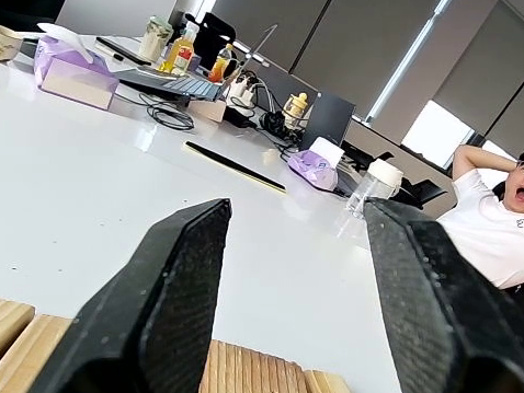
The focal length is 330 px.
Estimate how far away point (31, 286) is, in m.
0.22
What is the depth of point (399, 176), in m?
0.80
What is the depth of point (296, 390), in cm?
22.4
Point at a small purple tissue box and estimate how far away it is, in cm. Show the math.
Position in the image: (64, 73)
Opposite edges: (66, 98), (81, 54)
Apparent size = √((81 - 66)² + (98 - 54)²) = 46 px
Actual size ≈ 7.0 cm
Distance = focal length × actual size / apparent size = 330 × 7.0 / 46 = 50.2 cm
